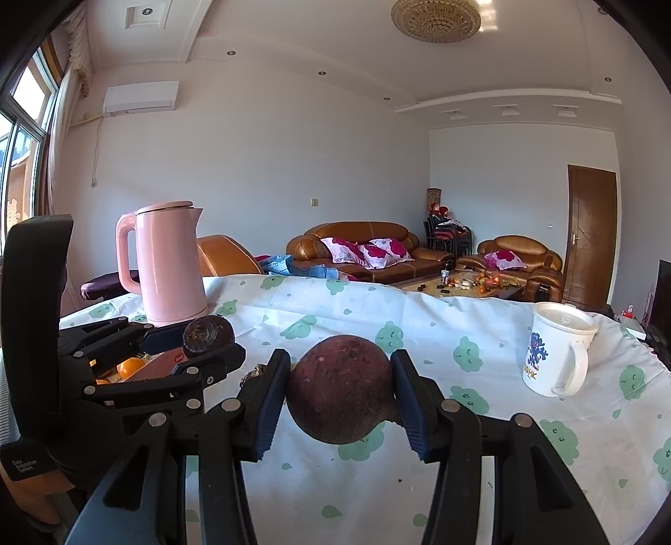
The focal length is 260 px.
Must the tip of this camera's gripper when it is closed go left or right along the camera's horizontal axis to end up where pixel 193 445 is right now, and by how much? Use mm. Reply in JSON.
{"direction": "left", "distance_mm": 46}

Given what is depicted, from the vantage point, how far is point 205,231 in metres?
2.26

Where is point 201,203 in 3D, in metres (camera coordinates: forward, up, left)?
(2.175, 0.838, 1.349)

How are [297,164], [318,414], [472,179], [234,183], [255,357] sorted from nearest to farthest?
[318,414], [255,357], [234,183], [297,164], [472,179]

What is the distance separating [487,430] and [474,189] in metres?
4.59

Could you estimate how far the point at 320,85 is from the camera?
258.8 cm

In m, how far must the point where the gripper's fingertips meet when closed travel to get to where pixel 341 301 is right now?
0.31

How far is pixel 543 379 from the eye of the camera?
0.22 metres

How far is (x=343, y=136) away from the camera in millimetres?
3008

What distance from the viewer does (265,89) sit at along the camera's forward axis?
2.20 m

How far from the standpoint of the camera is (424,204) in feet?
14.06

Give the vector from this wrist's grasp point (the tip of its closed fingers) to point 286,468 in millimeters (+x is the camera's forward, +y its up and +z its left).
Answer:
(35, -106, 42)

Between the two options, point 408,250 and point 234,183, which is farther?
point 408,250

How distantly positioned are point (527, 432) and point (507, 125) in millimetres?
4787

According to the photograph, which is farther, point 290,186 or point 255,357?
point 290,186

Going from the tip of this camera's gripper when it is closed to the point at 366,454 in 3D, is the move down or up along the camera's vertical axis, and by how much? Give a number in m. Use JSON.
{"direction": "down", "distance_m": 0.101}

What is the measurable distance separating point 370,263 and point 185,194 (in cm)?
201.8

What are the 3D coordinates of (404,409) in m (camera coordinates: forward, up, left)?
(0.086, -0.045, -0.024)

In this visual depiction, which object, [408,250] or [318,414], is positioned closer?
[318,414]

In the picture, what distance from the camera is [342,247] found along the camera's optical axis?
2584 millimetres

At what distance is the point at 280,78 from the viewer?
7.385 feet

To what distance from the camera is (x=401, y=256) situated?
9.995 ft

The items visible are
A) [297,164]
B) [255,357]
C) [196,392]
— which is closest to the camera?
[196,392]

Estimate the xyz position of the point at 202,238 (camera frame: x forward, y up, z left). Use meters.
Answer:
(1.465, 0.320, 0.868)

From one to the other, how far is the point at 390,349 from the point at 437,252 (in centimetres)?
343.5

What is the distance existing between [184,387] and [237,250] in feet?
4.72

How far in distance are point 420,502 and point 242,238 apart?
2707 mm
